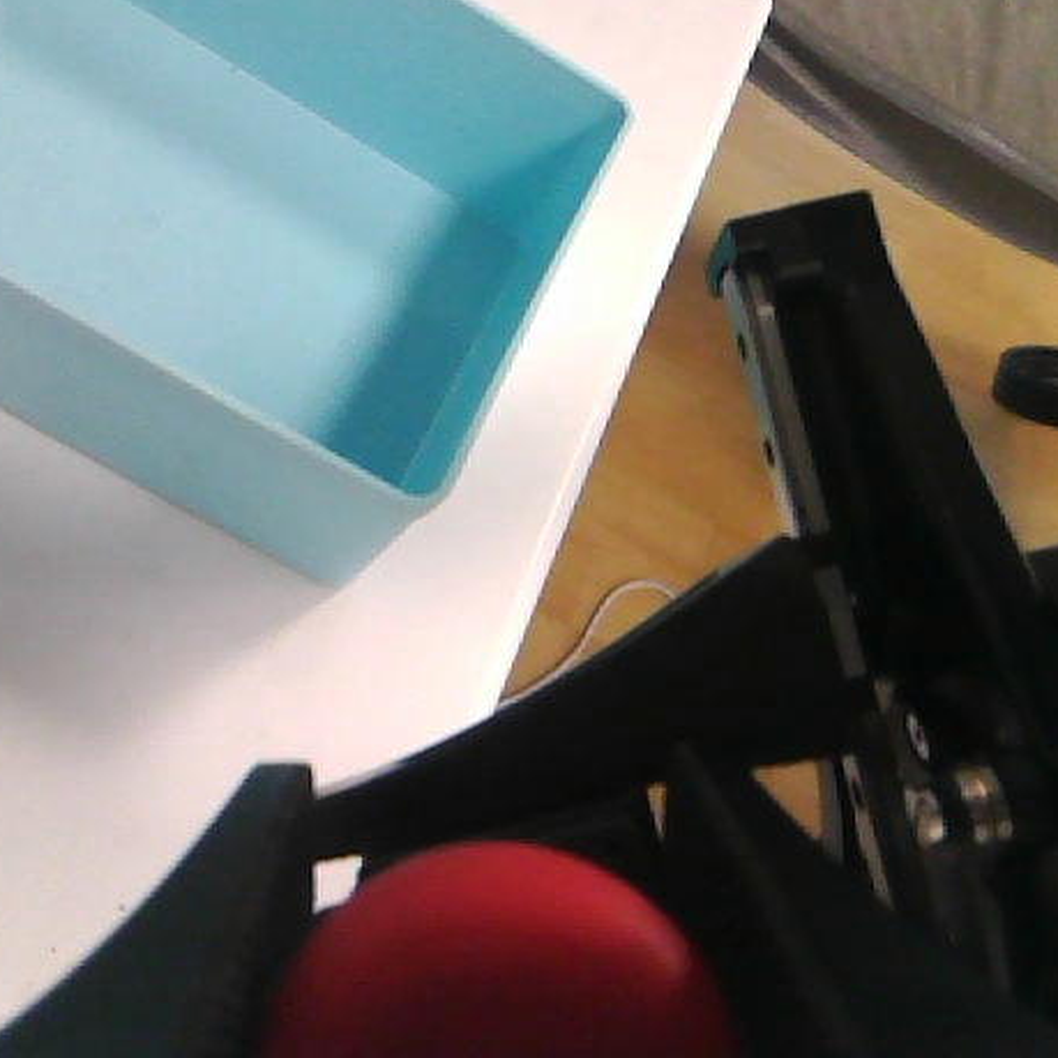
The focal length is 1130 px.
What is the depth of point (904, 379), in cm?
14.1
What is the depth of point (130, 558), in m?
0.43
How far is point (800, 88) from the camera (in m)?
0.92
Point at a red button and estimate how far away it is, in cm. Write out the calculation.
Pixel: (501, 962)
Edges: (303, 949), (692, 949)
Size in pixels = 692 - 303 = 389 px
Real size: about 2.8 cm
Depth = focal length * real size / size in pixels = 1130 * 2.8 / 389 = 8.1 cm
